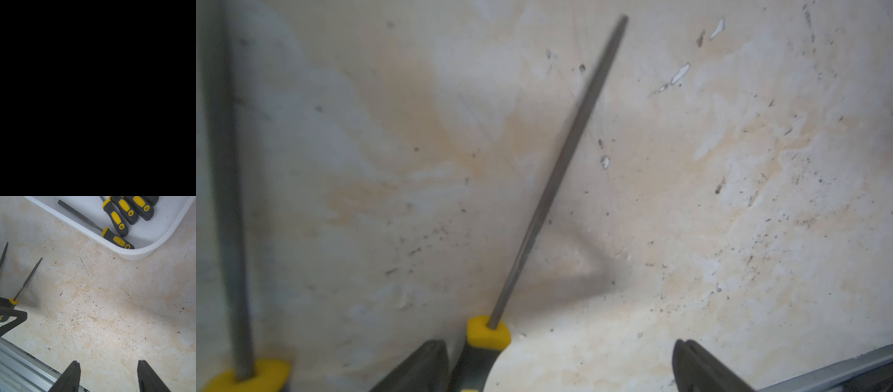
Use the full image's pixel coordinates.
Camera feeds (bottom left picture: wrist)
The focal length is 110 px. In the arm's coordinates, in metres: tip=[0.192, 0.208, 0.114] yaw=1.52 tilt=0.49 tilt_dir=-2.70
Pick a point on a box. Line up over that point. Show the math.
Box: pixel (138, 254)
Where the gripper would land: (124, 326)
Error right in the image: about 0.022 m
Error up in the image: about 0.094 m
Image right, in the arm's axes = (cos(yaw), sin(yaw)) = (cos(1.52), sin(1.52)) = (0.051, 0.999)
Image up, in the arm's axes = (-sin(yaw), cos(yaw)) = (-0.999, 0.051)
Move = error right * image right + error up * image up = 0.022 * (0.051, 0.999) + 0.094 * (-0.999, 0.051) = (-0.093, 0.027) m
Goal = tip + move = (0.192, 0.208) + (-0.093, 0.027) = (0.099, 0.235) m
Length of the move = sqrt((-0.093)^2 + 0.027^2) = 0.097 m
Already lined up (within 0.02 m)? 0.097 >= 0.02, so no
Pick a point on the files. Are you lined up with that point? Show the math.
Files: pixel (115, 216)
Where the gripper would land: (124, 326)
Error right in the image: about -0.015 m
Error up in the image: about 0.168 m
Image right, in the arm's axes = (cos(yaw), sin(yaw)) = (cos(1.52), sin(1.52)) = (0.051, 0.999)
Image up, in the arm's axes = (-sin(yaw), cos(yaw)) = (-0.999, 0.051)
Move = error right * image right + error up * image up = -0.015 * (0.051, 0.999) + 0.168 * (-0.999, 0.051) = (-0.169, -0.006) m
Goal = tip + move = (0.192, 0.208) + (-0.169, -0.006) = (0.023, 0.202) m
Length of the move = sqrt((-0.169)^2 + (-0.006)^2) = 0.169 m
Lined up (within 0.02 m)? 0.169 >= 0.02, so no
